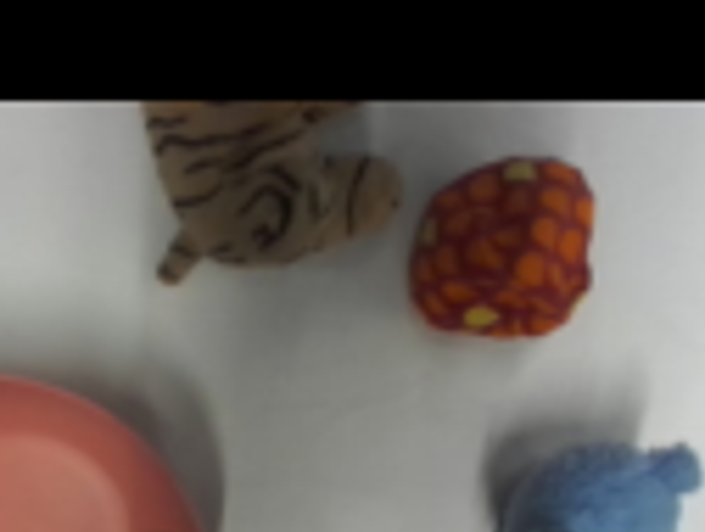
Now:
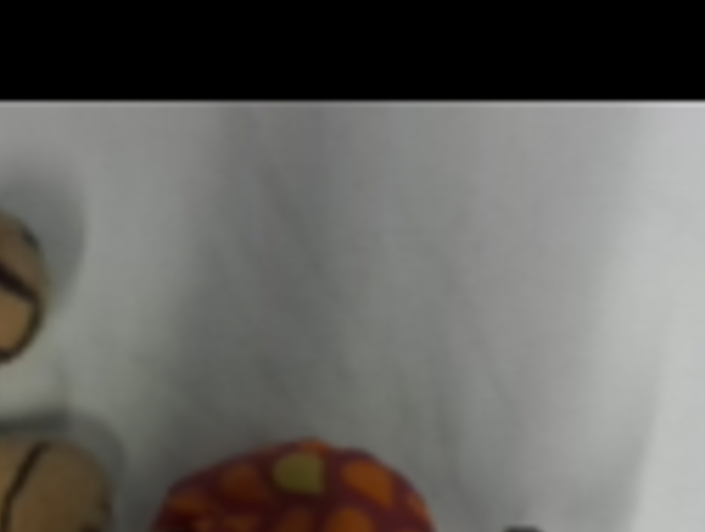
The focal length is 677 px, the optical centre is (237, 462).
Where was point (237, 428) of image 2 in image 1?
[459, 156]
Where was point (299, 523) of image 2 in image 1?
[508, 188]
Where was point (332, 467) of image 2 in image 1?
[525, 160]
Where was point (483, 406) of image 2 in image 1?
[611, 136]
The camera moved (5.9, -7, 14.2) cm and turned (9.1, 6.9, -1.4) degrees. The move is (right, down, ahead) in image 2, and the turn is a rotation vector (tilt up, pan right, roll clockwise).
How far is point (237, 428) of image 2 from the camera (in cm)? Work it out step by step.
Same point in image 1: (459, 156)
Lens distortion: small
With the camera's turn undone = (459, 156) rotated by (-9.1, -6.9, 1.4) degrees = (368, 289)
Shift in y = 289 - 428 = -139 px
Pixels from centre = 289 - 462 = -173 px
Depth = (focal length * move down - pixels from centre * move ahead) / shift = (677 * (-7) - (-173) * 14.2) / (-139) = (-4739 - (-2456.6)) / (-139) = -2282.4 / (-139) = 16.4 cm
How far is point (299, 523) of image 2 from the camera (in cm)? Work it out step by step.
Same point in image 1: (508, 188)
Lens distortion: small
With the camera's turn undone = (508, 188) rotated by (-9.1, -6.9, 1.4) degrees = (412, 320)
Shift in y = 320 - 523 = -203 px
Pixels from centre = 320 - 462 = -142 px
Depth = (focal length * move down - pixels from centre * move ahead) / shift = (677 * (-7) - (-142) * 14.2) / (-203) = (-4739 - (-2016.4)) / (-203) = -2722.6 / (-203) = 13.4 cm
